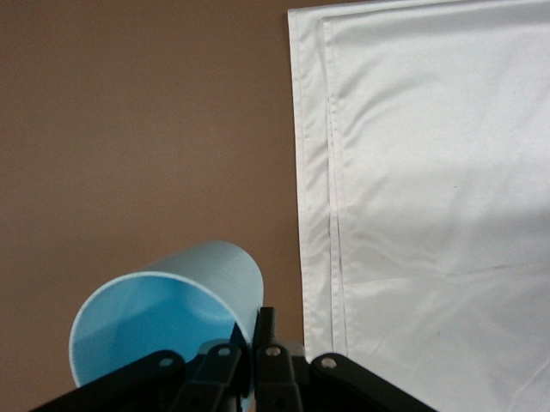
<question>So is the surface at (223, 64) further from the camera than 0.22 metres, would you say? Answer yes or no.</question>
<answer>yes</answer>
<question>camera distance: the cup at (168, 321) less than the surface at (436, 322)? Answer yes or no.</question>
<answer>yes</answer>
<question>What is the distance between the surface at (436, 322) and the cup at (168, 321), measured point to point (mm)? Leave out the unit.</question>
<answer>418</answer>
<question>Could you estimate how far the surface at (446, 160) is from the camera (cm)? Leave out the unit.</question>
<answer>44.7</answer>
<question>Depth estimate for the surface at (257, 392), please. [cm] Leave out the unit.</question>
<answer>8.9</answer>
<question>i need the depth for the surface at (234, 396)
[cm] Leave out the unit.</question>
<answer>10.7</answer>
